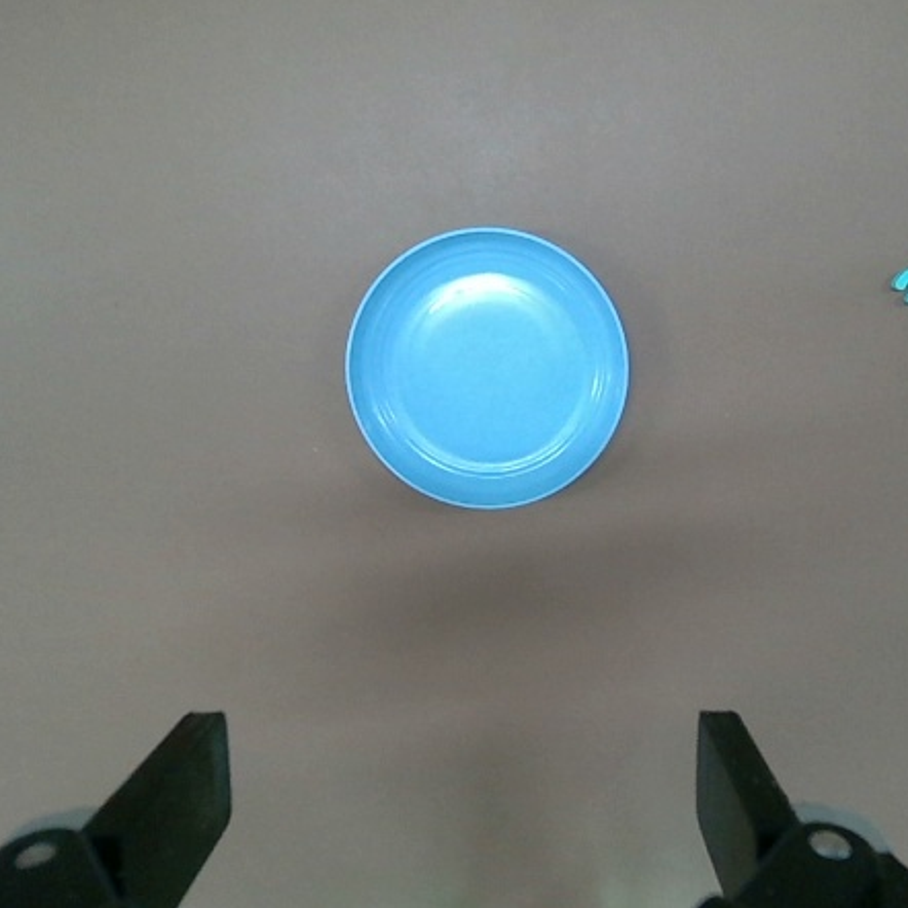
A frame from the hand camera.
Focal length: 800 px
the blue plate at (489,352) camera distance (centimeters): 57
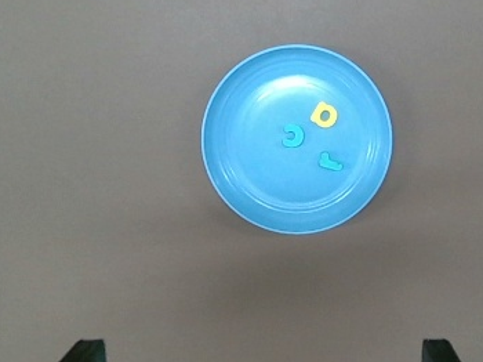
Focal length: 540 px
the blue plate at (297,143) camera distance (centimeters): 57
